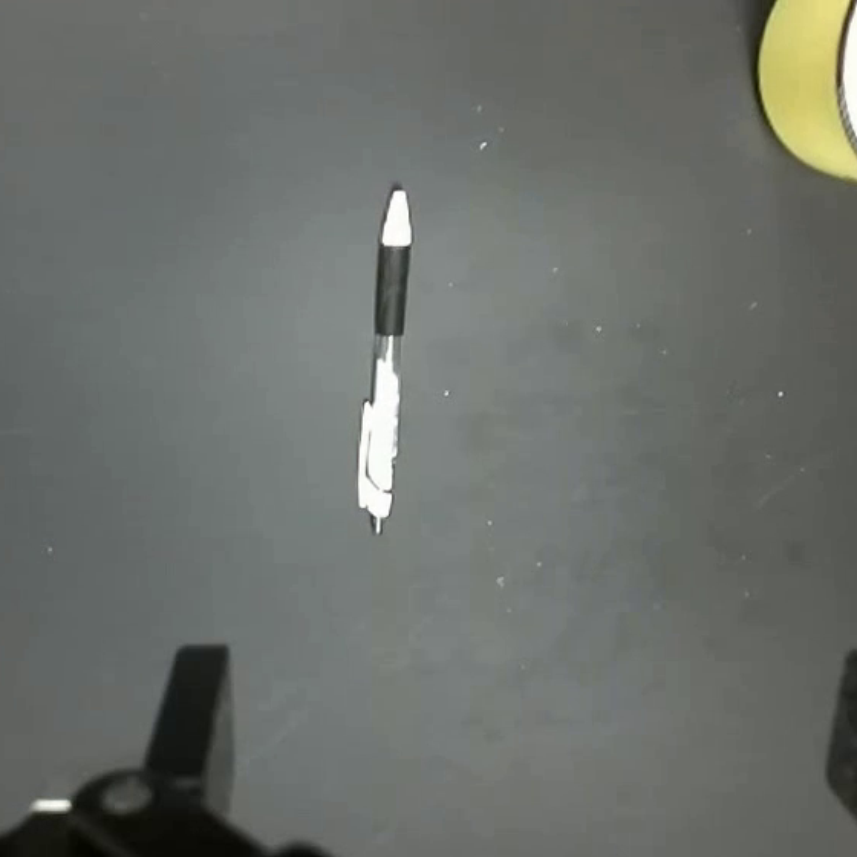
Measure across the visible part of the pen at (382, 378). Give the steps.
Actual size ≈ 14.0 cm
Endpoints: (372, 530), (395, 186)
Apparent size = √((395 − 372)² + (530 − 186)²) = 345 px
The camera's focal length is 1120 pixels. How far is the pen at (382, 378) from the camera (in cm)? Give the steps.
Depth = focal length × actual size ÷ apparent size = 1120 × 14.0 ÷ 345 = 45.4 cm
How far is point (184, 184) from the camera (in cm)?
42.7
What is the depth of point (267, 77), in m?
0.41
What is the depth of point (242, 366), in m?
0.46
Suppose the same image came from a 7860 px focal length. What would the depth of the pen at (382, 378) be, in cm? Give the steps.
Depth = focal length × actual size ÷ apparent size = 7860 × 14.0 ÷ 345 = 319.0 cm
